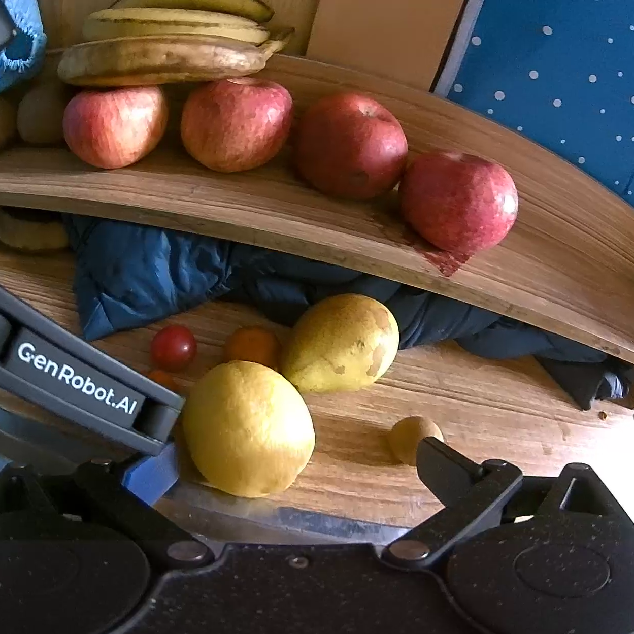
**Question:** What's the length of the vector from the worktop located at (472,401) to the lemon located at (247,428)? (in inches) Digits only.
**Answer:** 6.3

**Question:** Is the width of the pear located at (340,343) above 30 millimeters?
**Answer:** Yes

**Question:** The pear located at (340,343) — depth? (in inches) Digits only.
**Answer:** 7.0

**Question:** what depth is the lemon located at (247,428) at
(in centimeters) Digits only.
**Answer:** 14.0

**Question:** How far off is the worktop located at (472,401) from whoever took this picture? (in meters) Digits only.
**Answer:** 0.229

